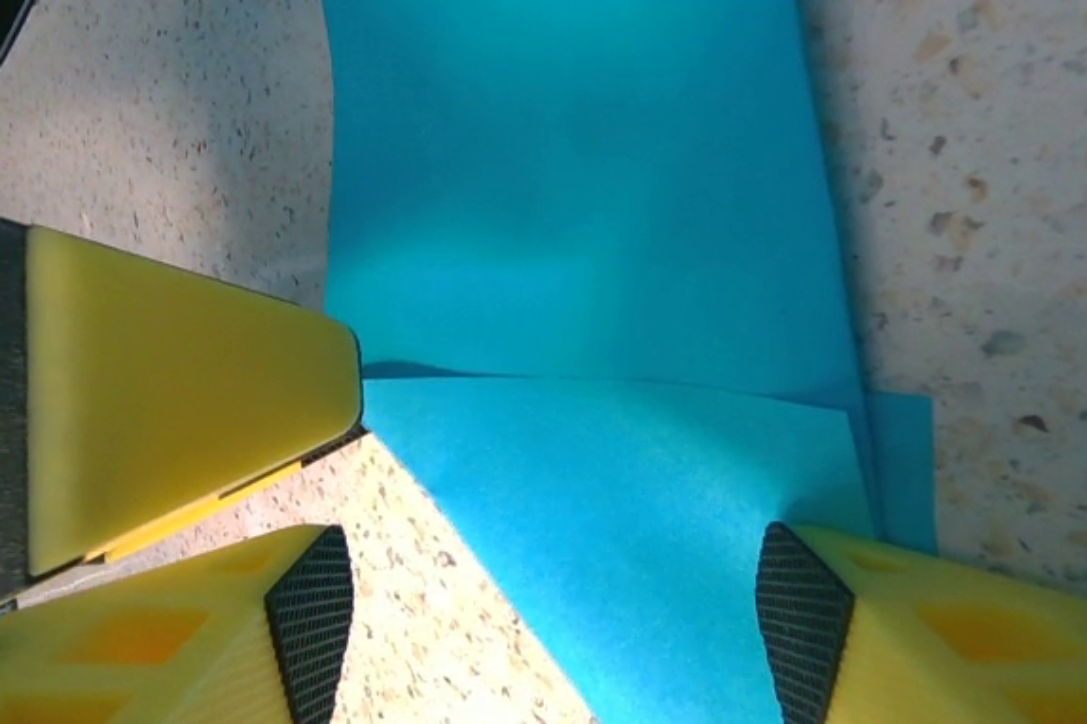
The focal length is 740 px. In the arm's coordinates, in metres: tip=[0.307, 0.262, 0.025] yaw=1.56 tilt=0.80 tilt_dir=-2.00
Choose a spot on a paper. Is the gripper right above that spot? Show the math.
Paper: at (588, 514)
Going straight down, the gripper lands at: (644, 511)
Gap right in the picture ≈ -0.010 m
Gap up in the picture ≈ -0.004 m
Picture right, in the arm's axes = (cos(yaw), sin(yaw)) = (cos(1.56), sin(1.56)) = (0.011, 1.000)
Picture up, in the arm's axes = (-sin(yaw), cos(yaw)) = (-1.000, 0.011)
Move = gap right · picture right + gap up · picture up = -0.010 · (0.011, 1.000) + (-0.004) · (-1.000, 0.011) = (0.004, -0.010) m
New position = tip + move = (0.307, 0.262) + (0.004, -0.010) = (0.311, 0.252) m
Distance to move = √(0.004² + (-0.010)²) = 0.011 m
Lined up (within 0.02 m)? 0.011 < 0.02, so yes
